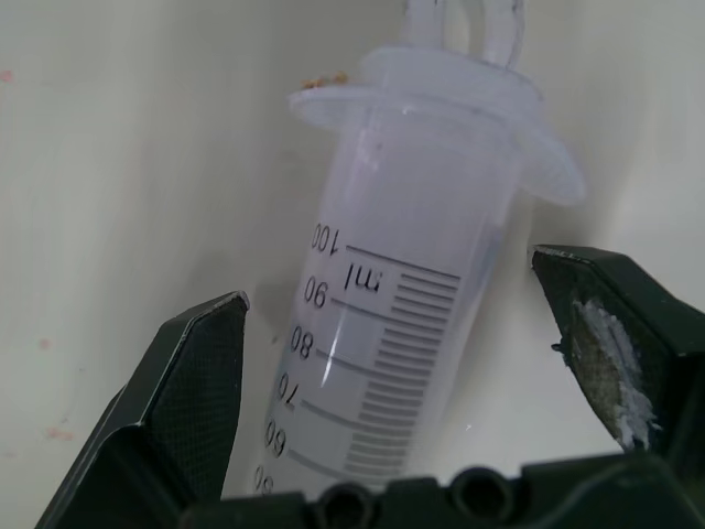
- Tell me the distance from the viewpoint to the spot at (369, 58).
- 7.1cm
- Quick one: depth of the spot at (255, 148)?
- 10.6cm
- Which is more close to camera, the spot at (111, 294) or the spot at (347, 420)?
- the spot at (347, 420)
